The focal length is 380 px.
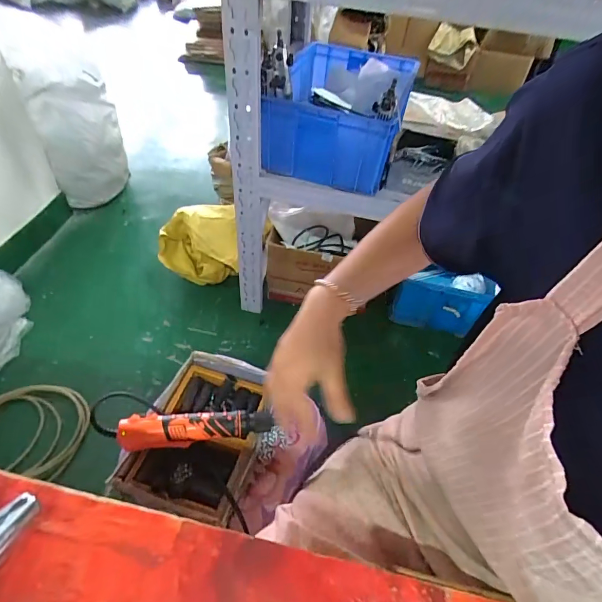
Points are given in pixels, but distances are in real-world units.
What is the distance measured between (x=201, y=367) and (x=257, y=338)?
800 millimetres

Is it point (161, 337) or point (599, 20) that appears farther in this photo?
point (161, 337)

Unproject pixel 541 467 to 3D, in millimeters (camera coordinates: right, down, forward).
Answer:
(113, 78, 177)

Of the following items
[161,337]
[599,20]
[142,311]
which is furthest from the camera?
[142,311]

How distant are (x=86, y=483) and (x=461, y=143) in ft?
4.887

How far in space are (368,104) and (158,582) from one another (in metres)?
1.296

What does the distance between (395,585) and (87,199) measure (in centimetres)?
206.4

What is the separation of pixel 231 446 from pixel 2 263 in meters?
1.530

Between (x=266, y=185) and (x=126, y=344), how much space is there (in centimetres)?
86.4

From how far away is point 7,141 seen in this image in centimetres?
139.7

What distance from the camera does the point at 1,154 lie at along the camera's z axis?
139.5 centimetres

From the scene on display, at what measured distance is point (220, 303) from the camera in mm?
1546

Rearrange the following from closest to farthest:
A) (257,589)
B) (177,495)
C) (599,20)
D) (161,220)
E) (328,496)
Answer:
(257,589) → (328,496) → (177,495) → (599,20) → (161,220)

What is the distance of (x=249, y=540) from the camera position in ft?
0.934

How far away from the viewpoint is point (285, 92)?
1.001 meters

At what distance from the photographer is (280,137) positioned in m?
0.977

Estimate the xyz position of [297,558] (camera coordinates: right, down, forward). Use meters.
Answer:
(-0.003, 0.191, 0.280)

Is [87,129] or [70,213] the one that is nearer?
[87,129]

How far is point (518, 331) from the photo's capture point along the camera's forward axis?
0.213 m

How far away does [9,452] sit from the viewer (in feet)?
3.950

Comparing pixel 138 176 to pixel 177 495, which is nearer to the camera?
pixel 177 495

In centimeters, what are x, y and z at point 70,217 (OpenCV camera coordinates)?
(-108.2, -39.2, 177.7)

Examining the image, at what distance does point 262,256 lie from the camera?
4.323 feet
